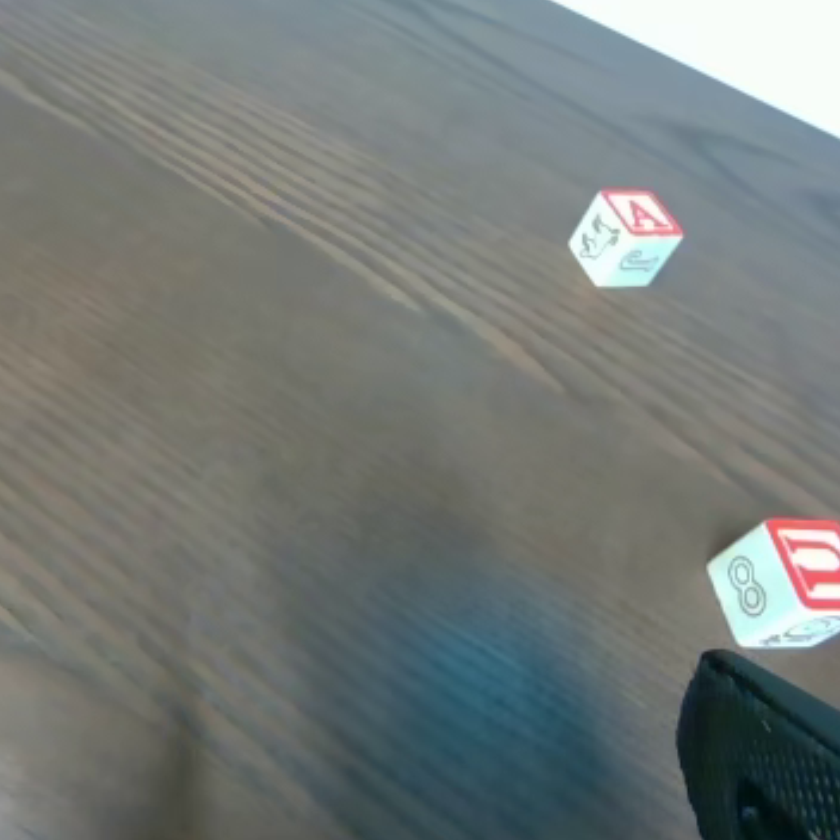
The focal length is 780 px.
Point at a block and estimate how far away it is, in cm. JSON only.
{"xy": [788, 578], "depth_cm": 23.0}
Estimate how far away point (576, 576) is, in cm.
24.7
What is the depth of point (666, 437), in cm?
29.4
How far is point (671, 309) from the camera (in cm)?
34.5
